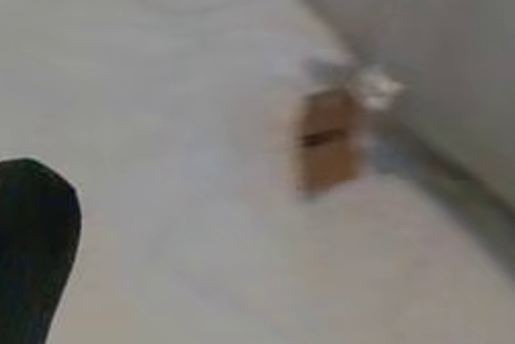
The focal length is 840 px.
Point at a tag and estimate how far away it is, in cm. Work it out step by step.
Location: (330, 138)
Opposite edges: (331, 91), (331, 187)
Span in pixels = 187 - 91 = 96 px
Physical span: about 4.7 cm
Depth = focal length * physical span / span in pixels = 840 * 4.7 / 96 = 41.1 cm
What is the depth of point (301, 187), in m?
0.403
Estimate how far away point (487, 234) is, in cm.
37.3
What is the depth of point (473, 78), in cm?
33.2
